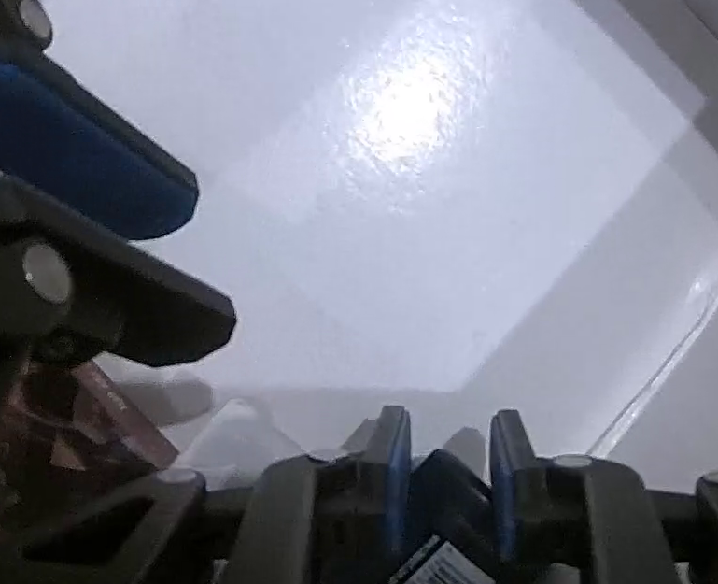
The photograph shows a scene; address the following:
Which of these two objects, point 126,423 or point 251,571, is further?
point 126,423

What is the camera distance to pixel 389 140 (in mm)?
182

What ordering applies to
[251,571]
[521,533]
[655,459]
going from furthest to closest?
[655,459], [521,533], [251,571]

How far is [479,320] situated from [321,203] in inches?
2.05

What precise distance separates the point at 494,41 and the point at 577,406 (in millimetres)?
108

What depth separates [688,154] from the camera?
0.637ft

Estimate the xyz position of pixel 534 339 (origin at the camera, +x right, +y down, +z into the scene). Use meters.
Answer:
(0.048, 0.013, 0.186)

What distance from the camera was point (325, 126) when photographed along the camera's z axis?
0.180 metres

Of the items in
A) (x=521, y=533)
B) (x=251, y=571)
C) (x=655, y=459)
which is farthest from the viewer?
(x=655, y=459)

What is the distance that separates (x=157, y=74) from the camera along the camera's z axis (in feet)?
0.579

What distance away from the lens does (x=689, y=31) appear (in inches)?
7.76

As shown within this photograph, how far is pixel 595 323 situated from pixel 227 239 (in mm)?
104

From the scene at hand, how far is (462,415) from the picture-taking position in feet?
0.604

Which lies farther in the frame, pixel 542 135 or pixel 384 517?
pixel 542 135

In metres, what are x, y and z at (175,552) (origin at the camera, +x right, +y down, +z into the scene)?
(-0.023, 0.031, 0.078)

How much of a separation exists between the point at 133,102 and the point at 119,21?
0.079ft

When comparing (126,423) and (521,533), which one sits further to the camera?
(126,423)

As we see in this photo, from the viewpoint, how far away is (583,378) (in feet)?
0.618

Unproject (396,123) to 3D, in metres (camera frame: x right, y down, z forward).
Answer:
(0.009, -0.045, 0.183)

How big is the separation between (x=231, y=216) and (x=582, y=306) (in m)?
0.099

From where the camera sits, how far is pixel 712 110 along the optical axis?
196 mm

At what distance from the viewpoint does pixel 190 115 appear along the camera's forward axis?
0.177 meters

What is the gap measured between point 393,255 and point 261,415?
54 mm
